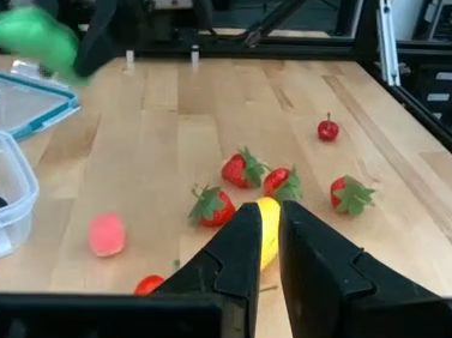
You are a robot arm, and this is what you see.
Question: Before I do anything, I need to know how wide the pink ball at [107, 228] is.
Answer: 26mm.

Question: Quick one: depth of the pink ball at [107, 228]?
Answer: 292mm.

